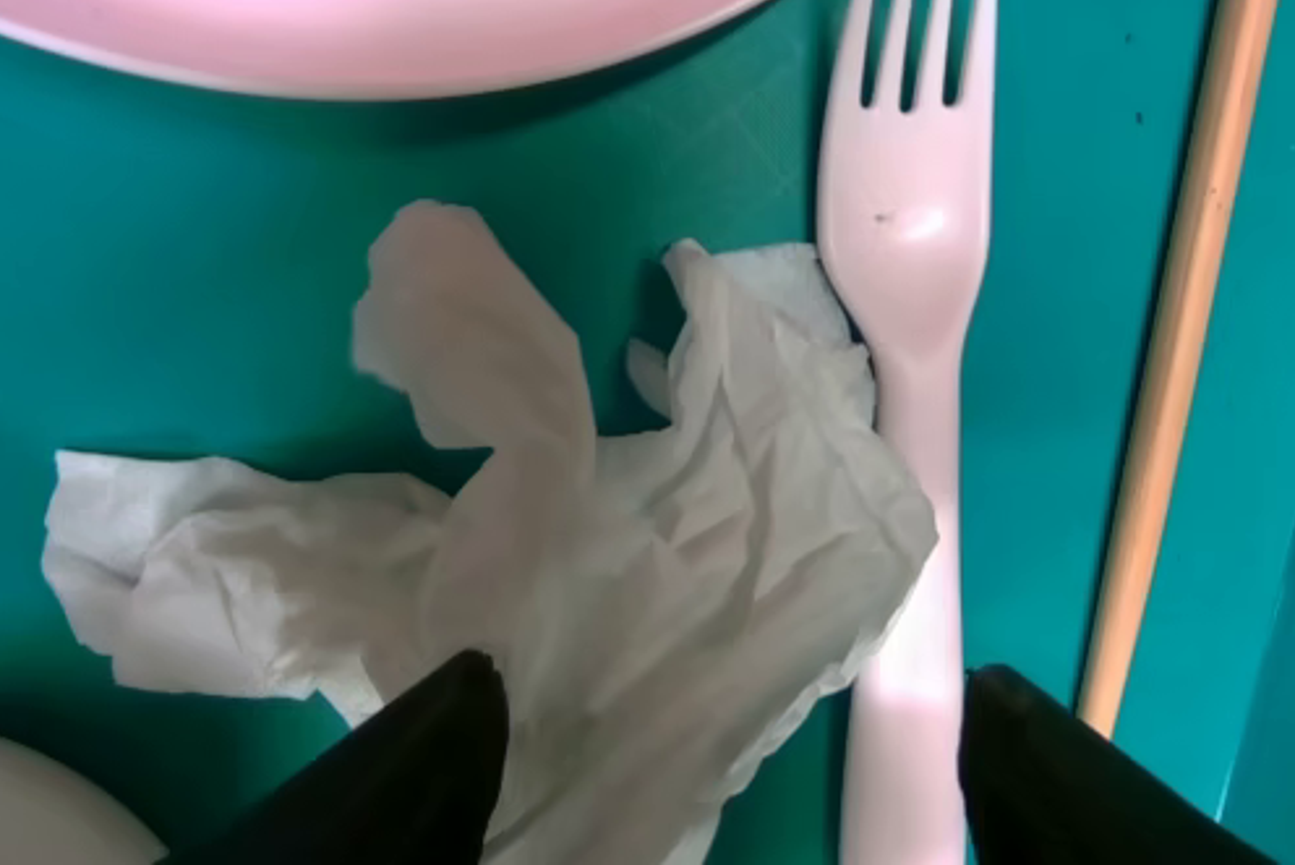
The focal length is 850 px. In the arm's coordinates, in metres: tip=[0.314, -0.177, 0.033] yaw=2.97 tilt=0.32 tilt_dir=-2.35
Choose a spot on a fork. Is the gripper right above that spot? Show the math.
Fork: pixel (904, 158)
Where the gripper would land: (727, 698)
Gap right in the image: about 0.029 m
Gap up in the image: about 0.061 m
Image right, in the arm's axes = (cos(yaw), sin(yaw)) = (cos(2.97), sin(2.97)) = (-0.985, 0.171)
Image up, in the arm's axes = (-sin(yaw), cos(yaw)) = (-0.171, -0.985)
Move = gap right * image right + gap up * image up = 0.029 * (-0.985, 0.171) + 0.061 * (-0.171, -0.985) = (-0.039, -0.055) m
Goal = tip + move = (0.314, -0.177) + (-0.039, -0.055) = (0.275, -0.232) m
Length of the move = sqrt((-0.039)^2 + (-0.055)^2) = 0.067 m
Lined up (within 0.02 m)? 0.067 >= 0.02, so no
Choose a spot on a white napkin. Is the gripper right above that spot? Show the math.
White napkin: pixel (672, 568)
Where the gripper would land: (727, 698)
Gap right in the image: about -0.005 m
Gap up in the image: about 0.013 m
Image right, in the arm's axes = (cos(yaw), sin(yaw)) = (cos(2.97), sin(2.97)) = (-0.985, 0.171)
Image up, in the arm's axes = (-sin(yaw), cos(yaw)) = (-0.171, -0.985)
Move = gap right * image right + gap up * image up = -0.005 * (-0.985, 0.171) + 0.013 * (-0.171, -0.985) = (0.003, -0.014) m
Goal = tip + move = (0.314, -0.177) + (0.003, -0.014) = (0.317, -0.191) m
Length of the move = sqrt(0.003^2 + (-0.014)^2) = 0.014 m
Lined up (within 0.02 m)? 0.014 < 0.02, so yes
